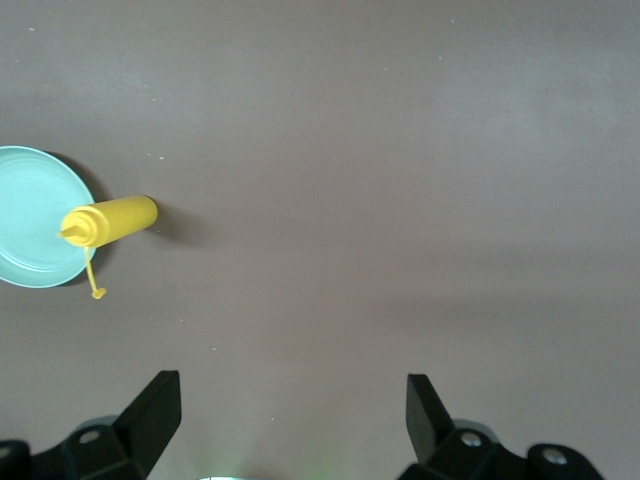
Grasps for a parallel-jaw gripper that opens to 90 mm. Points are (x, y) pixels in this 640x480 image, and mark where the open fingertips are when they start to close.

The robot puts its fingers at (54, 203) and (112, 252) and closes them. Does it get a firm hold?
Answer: Yes

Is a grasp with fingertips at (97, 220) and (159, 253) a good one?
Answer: No

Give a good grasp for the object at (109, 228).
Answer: [[53, 208], [114, 245]]

